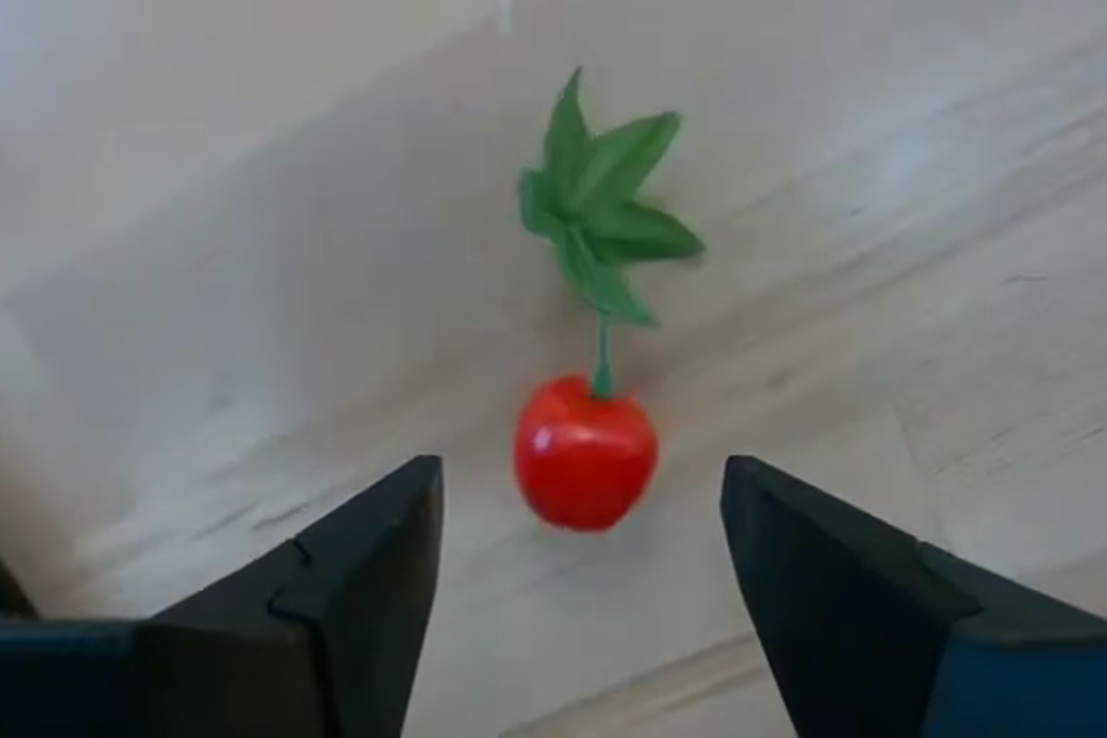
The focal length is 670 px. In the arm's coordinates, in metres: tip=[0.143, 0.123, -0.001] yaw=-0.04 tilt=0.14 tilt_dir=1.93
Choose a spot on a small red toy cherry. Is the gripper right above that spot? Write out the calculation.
Small red toy cherry: at (585, 454)
Where the gripper would land: (597, 489)
Offset right in the picture: about -0.002 m
Offset up in the picture: about 0.006 m
Picture right, in the arm's axes = (cos(yaw), sin(yaw)) = (cos(-0.04), sin(-0.04)) = (0.999, -0.040)
Picture up, in the arm's axes = (-sin(yaw), cos(yaw)) = (0.040, 0.999)
Move = offset right * picture right + offset up * picture up = -0.002 * (0.999, -0.040) + 0.006 * (0.040, 0.999) = (-0.002, 0.006) m
New position = tip + move = (0.143, 0.123) + (-0.002, 0.006) = (0.141, 0.129) m
Distance to move = sqrt((-0.002)^2 + 0.006^2) = 0.006 m
Lined up (within 0.02 m)? 0.006 < 0.02, so yes
